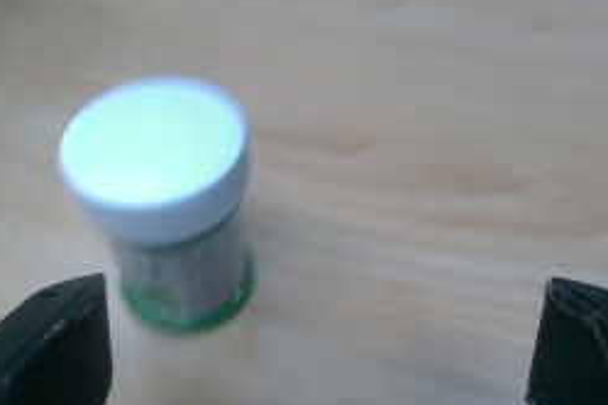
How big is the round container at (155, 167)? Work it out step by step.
True span: about 6.5 cm
Edges: (149, 79), (161, 328)
Span in the image = sqrt((161 - 149)^2 + (328 - 79)^2) = 249 px
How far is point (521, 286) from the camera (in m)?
0.155
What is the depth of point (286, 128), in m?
0.196
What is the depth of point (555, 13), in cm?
23.4
